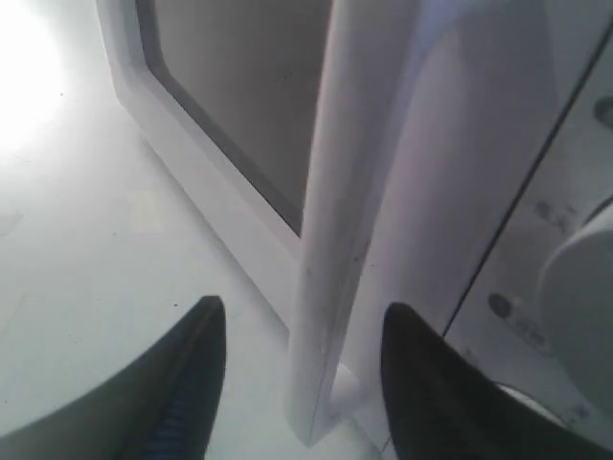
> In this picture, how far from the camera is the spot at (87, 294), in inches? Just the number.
10.2
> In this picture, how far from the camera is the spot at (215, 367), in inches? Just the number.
4.2
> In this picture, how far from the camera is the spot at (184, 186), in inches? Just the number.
12.1
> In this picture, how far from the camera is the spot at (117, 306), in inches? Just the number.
10.0
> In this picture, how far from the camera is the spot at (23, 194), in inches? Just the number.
12.3
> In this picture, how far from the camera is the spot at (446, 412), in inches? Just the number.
2.9
